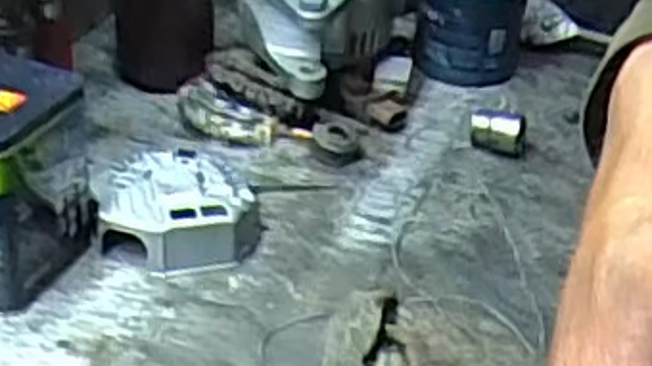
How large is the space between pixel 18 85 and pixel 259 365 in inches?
8.81

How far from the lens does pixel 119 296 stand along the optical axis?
71.6cm

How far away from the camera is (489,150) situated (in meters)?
0.887

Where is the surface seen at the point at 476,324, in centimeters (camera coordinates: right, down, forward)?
(9.5, 9.0, 70.6)

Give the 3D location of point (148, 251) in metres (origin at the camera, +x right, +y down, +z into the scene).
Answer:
(-0.117, 0.045, 0.734)

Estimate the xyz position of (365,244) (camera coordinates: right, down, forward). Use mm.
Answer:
(28, 43, 783)

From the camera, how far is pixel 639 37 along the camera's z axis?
259 mm

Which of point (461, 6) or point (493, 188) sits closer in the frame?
point (493, 188)

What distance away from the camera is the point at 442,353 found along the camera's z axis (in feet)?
2.212

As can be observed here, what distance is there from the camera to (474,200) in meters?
0.837

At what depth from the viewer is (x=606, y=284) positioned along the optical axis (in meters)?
0.205

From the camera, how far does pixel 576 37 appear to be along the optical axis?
1066 millimetres

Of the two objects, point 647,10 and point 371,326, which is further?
point 371,326

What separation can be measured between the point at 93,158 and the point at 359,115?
0.739 ft

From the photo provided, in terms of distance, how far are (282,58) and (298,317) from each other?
0.260 metres

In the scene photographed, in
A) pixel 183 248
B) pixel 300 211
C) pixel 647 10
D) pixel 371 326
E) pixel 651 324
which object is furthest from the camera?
pixel 300 211

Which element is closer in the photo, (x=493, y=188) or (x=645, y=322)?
(x=645, y=322)

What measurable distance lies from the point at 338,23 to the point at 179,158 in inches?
6.78

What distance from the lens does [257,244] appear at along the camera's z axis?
0.768 m

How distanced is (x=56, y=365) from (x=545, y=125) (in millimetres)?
463

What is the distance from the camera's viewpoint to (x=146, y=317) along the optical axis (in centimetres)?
70.0

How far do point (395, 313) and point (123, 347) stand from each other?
169 mm

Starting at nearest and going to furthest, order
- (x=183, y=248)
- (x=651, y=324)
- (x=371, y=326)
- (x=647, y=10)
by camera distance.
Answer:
(x=651, y=324) < (x=647, y=10) < (x=371, y=326) < (x=183, y=248)
